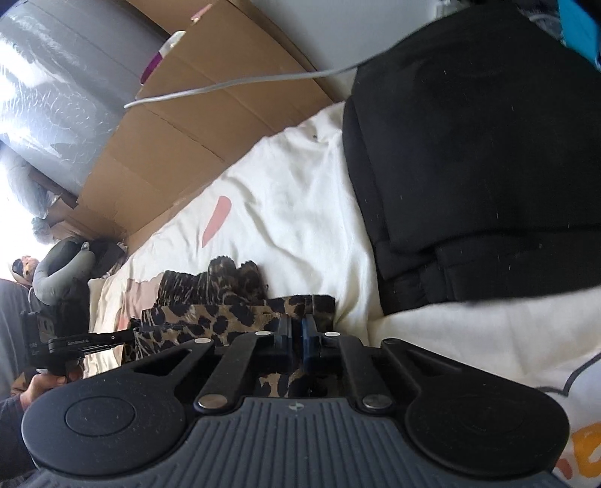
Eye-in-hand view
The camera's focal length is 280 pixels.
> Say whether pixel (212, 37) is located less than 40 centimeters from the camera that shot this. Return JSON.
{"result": true}
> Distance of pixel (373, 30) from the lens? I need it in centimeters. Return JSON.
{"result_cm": 25.2}
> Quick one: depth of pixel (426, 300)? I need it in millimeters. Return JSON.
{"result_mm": 157}
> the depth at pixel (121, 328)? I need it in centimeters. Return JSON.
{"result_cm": 44.9}
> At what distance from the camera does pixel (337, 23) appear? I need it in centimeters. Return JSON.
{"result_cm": 25.0}
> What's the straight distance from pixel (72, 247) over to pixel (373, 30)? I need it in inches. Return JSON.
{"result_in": 40.0}
